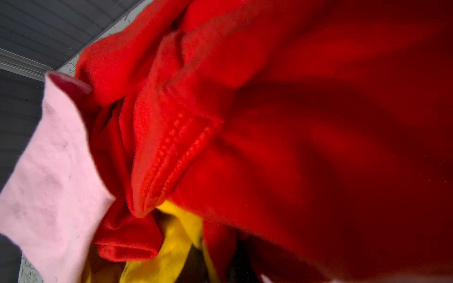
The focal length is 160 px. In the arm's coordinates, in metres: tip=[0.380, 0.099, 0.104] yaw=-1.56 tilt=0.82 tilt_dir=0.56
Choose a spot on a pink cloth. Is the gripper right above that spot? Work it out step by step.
Pink cloth: at (57, 199)
Going straight down, the gripper lands at: (216, 228)
Error right in the picture ≈ -0.106 m
Error up in the picture ≈ 0.014 m
Picture right, in the arm's axes = (cos(yaw), sin(yaw)) = (cos(-1.56), sin(-1.56)) = (0.011, -1.000)
Picture up, in the arm's axes = (-sin(yaw), cos(yaw)) = (1.000, 0.011)
Move = error right × picture right + error up × picture up = -0.106 × (0.011, -1.000) + 0.014 × (1.000, 0.011) = (0.013, 0.106) m
Goal = tip + move = (0.380, 0.099) + (0.013, 0.106) = (0.393, 0.205) m
Length of the move = √(0.013² + 0.106²) = 0.107 m
Lined up (within 0.02 m)? 0.107 ≥ 0.02, so no
